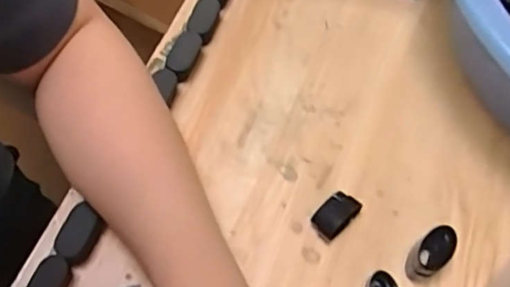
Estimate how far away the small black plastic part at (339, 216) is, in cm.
36.5
